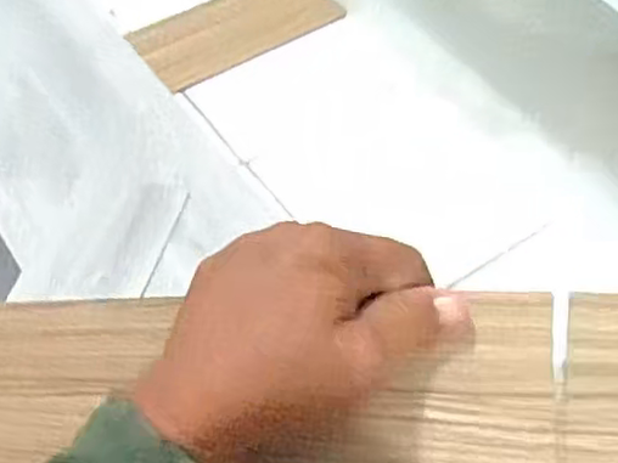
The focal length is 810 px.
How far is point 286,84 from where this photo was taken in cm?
116.5

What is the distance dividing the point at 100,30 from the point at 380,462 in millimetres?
1015

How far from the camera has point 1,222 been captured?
989mm

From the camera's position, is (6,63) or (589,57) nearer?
(589,57)

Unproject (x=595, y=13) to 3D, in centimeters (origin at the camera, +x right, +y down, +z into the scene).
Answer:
(31.3, -23.9, 90.5)

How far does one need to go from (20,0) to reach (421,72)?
629mm

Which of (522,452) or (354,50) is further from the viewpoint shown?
(354,50)

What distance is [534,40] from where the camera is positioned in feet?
3.230

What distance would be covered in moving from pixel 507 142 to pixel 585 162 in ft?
0.361

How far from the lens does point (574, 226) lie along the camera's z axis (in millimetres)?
997

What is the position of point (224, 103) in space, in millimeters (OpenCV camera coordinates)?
(-120, -181, 1138)

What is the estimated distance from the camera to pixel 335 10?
48.23 inches

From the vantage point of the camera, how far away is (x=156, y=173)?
41.59 inches

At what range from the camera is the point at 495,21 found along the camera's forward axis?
1.028m

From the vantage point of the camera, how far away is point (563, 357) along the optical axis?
1.007 feet

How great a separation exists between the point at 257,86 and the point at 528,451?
91.7cm

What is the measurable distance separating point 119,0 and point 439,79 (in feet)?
1.645

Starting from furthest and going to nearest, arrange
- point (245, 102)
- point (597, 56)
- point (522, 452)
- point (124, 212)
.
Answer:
1. point (245, 102)
2. point (124, 212)
3. point (597, 56)
4. point (522, 452)

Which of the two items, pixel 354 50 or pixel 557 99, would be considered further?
pixel 354 50

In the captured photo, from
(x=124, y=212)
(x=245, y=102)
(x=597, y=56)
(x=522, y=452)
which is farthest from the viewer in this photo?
(x=245, y=102)

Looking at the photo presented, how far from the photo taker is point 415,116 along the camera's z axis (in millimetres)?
1116

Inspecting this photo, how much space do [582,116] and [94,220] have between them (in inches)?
23.49

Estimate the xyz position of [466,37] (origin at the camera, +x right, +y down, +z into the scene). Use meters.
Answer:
(0.205, -0.254, 1.069)
